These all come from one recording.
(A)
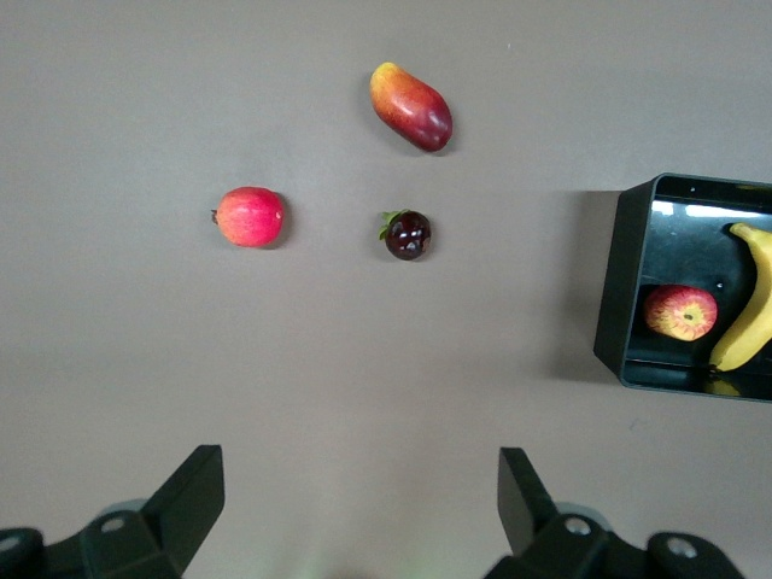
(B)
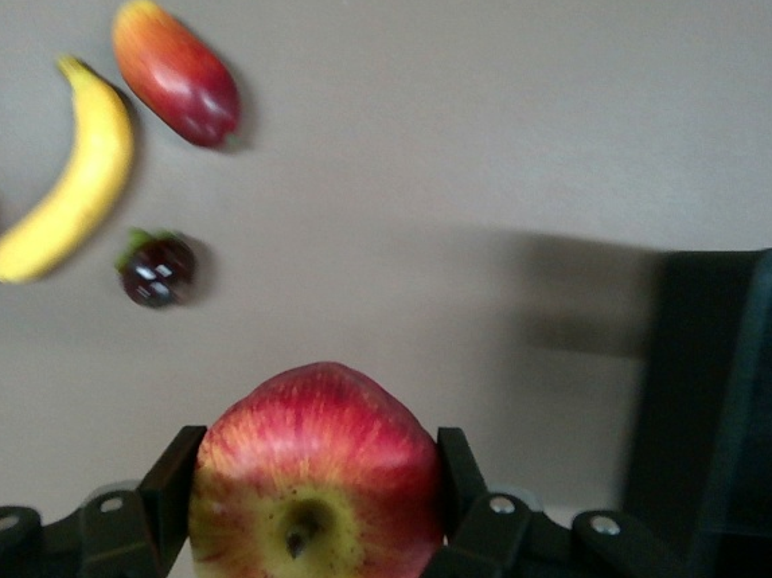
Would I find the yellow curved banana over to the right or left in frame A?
right

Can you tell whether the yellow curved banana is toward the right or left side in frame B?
left

